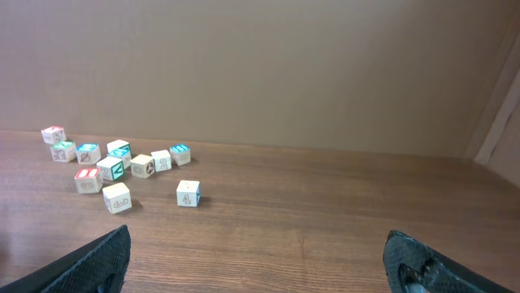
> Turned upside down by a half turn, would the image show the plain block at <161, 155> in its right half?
yes
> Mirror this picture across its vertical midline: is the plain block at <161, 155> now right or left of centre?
right
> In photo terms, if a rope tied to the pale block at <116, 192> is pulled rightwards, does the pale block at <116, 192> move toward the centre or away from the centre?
toward the centre
